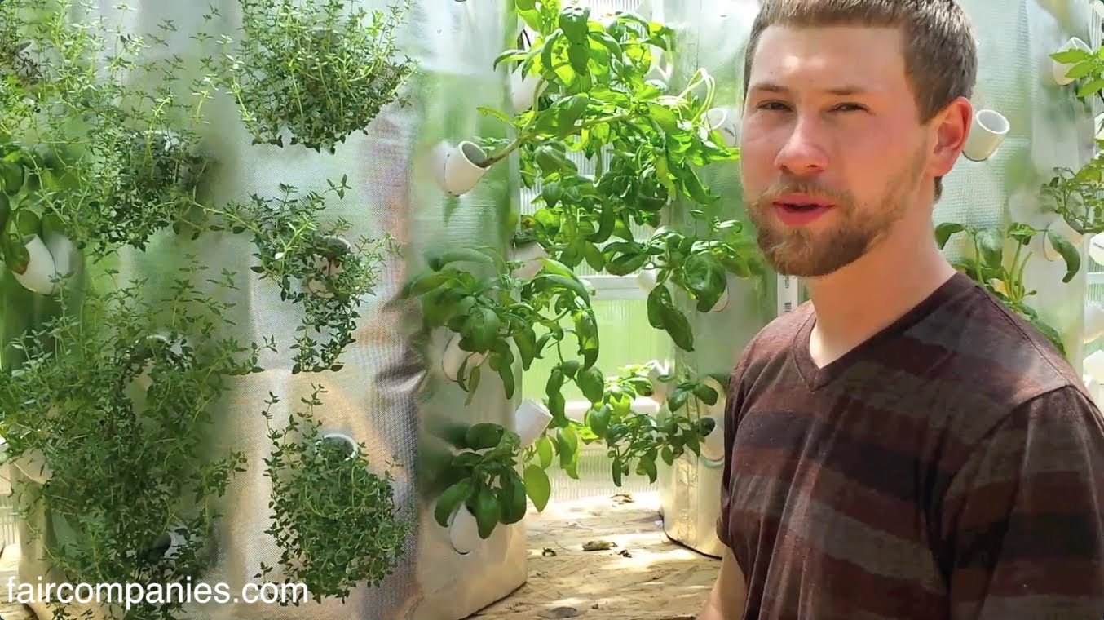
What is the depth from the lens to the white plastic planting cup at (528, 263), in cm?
137.2
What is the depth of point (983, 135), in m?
1.193
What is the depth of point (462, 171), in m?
1.182
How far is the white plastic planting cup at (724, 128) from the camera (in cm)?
139.6
